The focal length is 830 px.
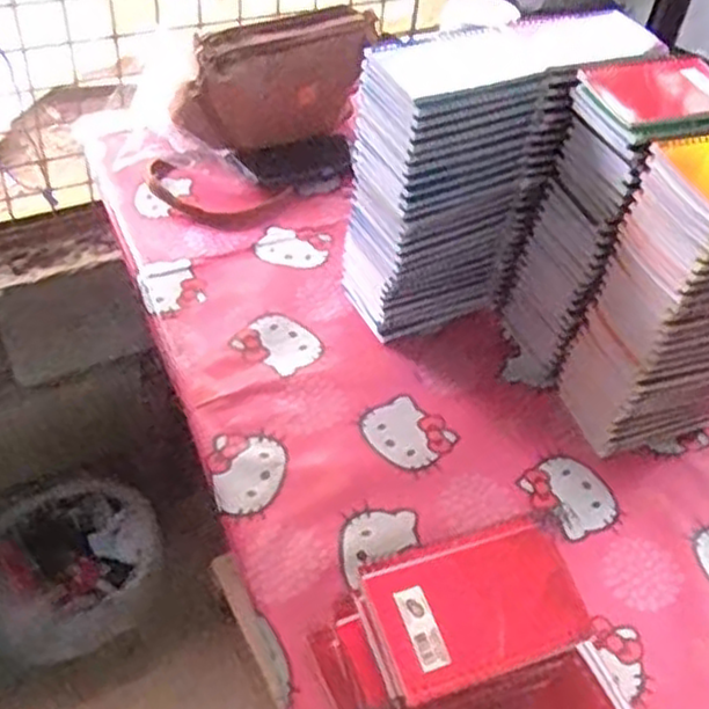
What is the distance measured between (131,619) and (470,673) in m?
0.916

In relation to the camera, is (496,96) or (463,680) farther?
(496,96)

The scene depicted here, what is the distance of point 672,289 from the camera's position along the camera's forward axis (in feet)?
2.074

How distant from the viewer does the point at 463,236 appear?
0.782 metres

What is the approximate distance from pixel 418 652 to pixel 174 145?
2.295 ft

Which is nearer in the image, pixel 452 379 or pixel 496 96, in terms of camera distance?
pixel 496 96

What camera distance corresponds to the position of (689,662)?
64.5 cm

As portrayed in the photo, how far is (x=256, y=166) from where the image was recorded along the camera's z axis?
98.5cm

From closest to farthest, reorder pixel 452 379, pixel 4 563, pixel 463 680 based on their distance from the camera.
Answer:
pixel 463 680
pixel 452 379
pixel 4 563

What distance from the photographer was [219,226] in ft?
3.045

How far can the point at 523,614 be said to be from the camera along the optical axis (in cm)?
54.1

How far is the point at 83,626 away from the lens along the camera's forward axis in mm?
1295

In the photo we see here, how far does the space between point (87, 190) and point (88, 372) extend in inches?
10.94

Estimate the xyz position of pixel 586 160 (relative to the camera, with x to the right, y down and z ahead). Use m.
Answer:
(0.200, -0.167, 0.699)

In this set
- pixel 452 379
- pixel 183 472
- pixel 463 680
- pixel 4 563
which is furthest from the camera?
pixel 183 472

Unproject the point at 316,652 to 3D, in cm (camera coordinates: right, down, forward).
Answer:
(-2.7, 21.9, 63.0)

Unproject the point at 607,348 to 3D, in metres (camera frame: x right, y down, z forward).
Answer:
(0.226, -0.006, 0.734)

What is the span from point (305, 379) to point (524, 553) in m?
0.306

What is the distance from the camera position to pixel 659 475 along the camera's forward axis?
756 millimetres

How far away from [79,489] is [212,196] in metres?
0.603

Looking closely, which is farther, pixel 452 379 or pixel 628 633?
pixel 452 379

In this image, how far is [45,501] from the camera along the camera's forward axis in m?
1.338

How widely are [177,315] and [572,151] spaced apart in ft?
1.357
